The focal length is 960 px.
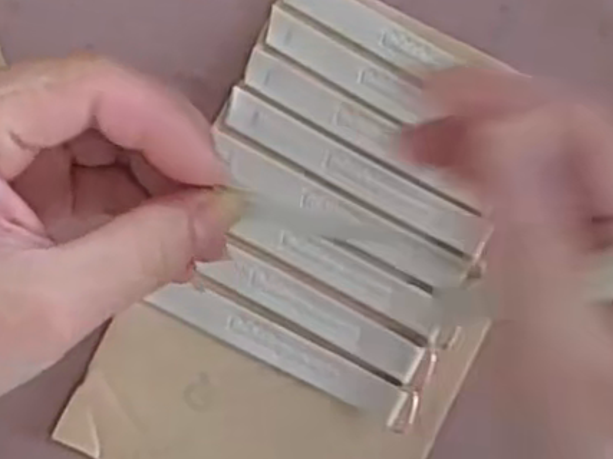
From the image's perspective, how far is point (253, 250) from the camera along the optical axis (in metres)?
0.328

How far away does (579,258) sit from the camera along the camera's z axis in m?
0.232

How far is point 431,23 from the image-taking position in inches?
13.15

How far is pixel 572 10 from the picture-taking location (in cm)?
34.4

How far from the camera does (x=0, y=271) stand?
21.8 cm

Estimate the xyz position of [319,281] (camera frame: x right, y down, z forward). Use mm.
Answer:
(4, 18, 333)

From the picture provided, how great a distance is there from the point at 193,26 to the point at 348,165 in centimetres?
7.1

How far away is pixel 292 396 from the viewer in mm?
336

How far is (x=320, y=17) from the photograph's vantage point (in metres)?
0.326

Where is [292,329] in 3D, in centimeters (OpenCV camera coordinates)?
(-0.5, 3.4, 33.4)

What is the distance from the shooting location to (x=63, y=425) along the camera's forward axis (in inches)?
12.71

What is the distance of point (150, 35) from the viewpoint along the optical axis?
1.040ft

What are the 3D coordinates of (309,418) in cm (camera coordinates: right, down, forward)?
(0.1, 6.4, 33.8)
